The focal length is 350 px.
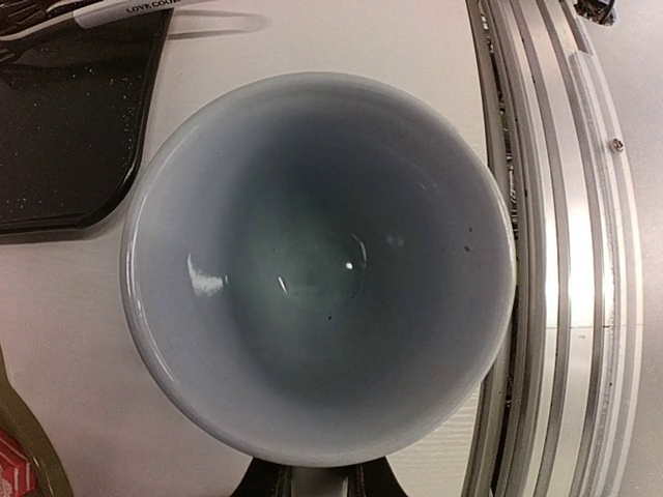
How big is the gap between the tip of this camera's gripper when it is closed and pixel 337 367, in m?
0.018

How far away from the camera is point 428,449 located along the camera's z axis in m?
0.159

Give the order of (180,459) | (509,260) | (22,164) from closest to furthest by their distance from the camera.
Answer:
(509,260) < (180,459) < (22,164)

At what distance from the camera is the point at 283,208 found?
111mm

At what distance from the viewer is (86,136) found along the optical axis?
18.8 cm

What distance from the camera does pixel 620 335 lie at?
15.6 centimetres

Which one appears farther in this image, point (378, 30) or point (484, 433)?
point (378, 30)

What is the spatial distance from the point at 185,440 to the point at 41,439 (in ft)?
0.339

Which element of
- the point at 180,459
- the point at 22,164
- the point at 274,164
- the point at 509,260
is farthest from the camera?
the point at 22,164

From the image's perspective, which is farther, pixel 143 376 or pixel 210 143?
pixel 143 376

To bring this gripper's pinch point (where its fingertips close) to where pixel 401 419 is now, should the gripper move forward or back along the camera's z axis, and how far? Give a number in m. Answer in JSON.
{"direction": "back", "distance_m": 0.023}

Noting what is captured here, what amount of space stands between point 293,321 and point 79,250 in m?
0.149

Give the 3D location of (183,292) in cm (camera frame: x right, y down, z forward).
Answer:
(-3.5, 1.3, 8.4)

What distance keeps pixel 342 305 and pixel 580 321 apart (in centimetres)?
14.9

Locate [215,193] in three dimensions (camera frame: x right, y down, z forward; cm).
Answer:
(-2.8, -1.3, 9.2)

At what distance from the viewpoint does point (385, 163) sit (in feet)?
0.312

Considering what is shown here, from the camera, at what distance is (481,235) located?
0.261ft

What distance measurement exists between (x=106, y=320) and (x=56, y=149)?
0.404ft

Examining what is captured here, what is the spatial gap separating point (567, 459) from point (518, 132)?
0.203 m

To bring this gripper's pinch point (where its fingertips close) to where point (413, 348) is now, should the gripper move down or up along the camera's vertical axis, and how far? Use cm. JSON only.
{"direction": "up", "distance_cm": 2.4}

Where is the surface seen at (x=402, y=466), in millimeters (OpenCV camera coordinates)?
(43, 118, 157)

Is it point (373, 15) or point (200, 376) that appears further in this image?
point (373, 15)

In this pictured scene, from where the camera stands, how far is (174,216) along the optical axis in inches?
3.19

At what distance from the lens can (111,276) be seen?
173mm

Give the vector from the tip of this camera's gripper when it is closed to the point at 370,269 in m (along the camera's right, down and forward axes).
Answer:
(0.017, -0.044, 0.025)

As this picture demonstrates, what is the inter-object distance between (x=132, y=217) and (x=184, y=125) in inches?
1.00

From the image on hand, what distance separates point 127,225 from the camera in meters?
0.070
